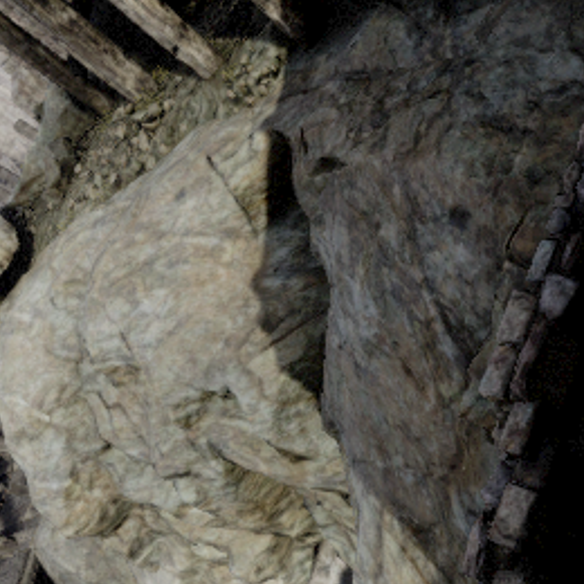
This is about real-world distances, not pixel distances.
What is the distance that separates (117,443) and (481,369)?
7.79 m

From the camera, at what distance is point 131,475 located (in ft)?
35.5

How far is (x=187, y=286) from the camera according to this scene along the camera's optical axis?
29.5 ft

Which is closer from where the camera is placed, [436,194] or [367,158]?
[436,194]

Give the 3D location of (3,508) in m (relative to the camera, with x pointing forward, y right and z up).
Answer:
(20.06, -7.18, -5.59)

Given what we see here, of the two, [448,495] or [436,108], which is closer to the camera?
[448,495]

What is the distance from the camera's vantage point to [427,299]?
492 centimetres

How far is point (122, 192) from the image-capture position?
36.7ft

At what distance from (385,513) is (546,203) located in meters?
2.73

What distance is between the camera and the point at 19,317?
12.4m

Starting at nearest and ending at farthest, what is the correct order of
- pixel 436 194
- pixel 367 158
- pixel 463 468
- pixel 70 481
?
pixel 463 468 → pixel 436 194 → pixel 367 158 → pixel 70 481

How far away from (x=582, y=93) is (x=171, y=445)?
6896 mm

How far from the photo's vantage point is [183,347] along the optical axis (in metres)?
8.90

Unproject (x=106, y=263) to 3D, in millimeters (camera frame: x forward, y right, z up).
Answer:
(10030, -2325, 363)

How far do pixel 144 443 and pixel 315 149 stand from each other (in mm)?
5217

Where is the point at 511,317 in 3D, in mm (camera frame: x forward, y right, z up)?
(2676, 856, -101)

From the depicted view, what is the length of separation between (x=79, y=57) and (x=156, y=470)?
6.26 m

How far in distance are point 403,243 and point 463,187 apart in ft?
2.52

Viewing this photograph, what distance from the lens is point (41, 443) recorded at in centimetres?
1177

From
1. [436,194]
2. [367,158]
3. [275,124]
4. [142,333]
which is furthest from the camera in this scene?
[142,333]

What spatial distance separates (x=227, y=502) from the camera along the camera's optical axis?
9.64m

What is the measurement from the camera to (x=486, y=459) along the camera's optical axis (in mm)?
4332

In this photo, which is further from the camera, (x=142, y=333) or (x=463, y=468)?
(x=142, y=333)
